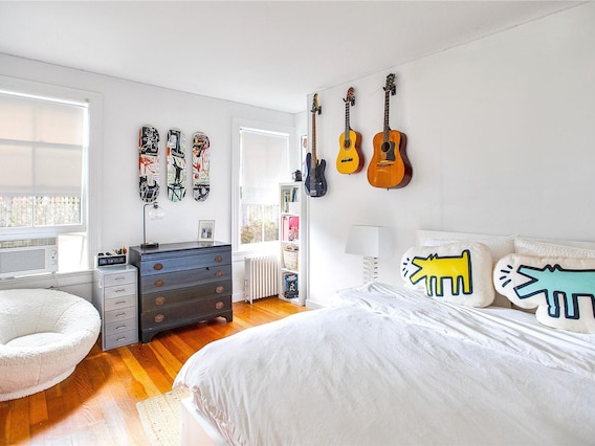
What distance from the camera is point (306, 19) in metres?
2.20

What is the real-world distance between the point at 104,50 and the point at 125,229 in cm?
163

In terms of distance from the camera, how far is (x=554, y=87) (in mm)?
2139

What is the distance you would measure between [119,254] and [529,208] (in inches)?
135

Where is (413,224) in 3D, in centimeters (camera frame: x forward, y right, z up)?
(289, 102, -1)

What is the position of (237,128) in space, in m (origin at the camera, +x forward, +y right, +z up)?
(4.07, -0.75, 1.18)

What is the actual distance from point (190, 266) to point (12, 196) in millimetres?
1588

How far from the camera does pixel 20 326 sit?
2.48 m

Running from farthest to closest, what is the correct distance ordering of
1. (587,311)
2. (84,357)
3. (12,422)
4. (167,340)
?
(167,340) > (84,357) > (12,422) > (587,311)

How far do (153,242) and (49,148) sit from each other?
49.4 inches

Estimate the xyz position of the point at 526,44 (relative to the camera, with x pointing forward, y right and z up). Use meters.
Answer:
(2.25, 1.57, 1.22)

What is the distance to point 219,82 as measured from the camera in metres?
3.38

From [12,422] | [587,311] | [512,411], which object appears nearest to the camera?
[512,411]

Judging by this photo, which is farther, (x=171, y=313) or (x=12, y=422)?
(x=171, y=313)

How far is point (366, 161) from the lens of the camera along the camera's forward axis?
3.26 metres

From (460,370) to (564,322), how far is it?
2.44 ft

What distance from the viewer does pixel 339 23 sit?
225 centimetres

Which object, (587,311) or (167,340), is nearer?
(587,311)

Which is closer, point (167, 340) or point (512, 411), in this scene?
point (512, 411)

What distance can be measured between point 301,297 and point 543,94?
2988mm

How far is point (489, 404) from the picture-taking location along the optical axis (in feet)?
3.43

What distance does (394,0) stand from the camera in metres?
2.00

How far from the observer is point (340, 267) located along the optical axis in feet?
11.6
